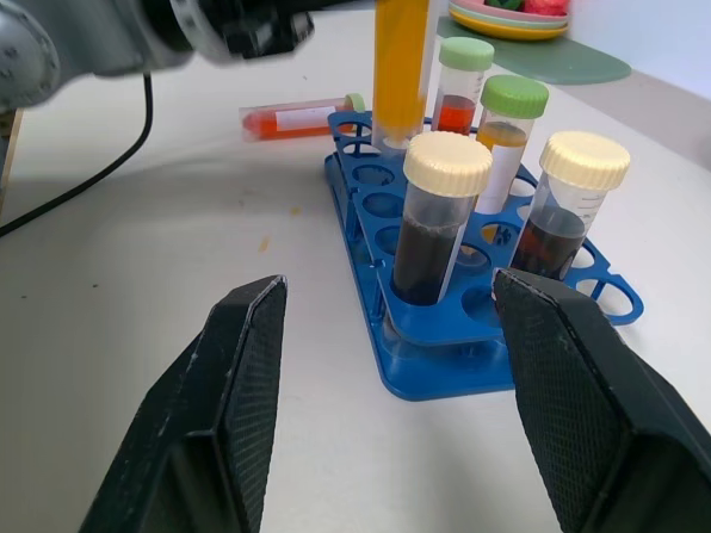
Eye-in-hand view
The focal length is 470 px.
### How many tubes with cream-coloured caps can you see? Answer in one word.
Two

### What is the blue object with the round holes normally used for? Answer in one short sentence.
It is a rack used for holding tubes upright.

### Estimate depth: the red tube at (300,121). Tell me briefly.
Estimated at 42.8 centimetres.

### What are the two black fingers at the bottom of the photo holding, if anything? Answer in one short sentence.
They don't appear to be holding anything, as the space between them is open.

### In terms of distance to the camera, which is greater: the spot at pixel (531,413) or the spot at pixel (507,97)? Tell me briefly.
That would be the spot at pixel (507,97).

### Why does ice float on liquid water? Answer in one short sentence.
Ice floats because it is less dense than liquid water.

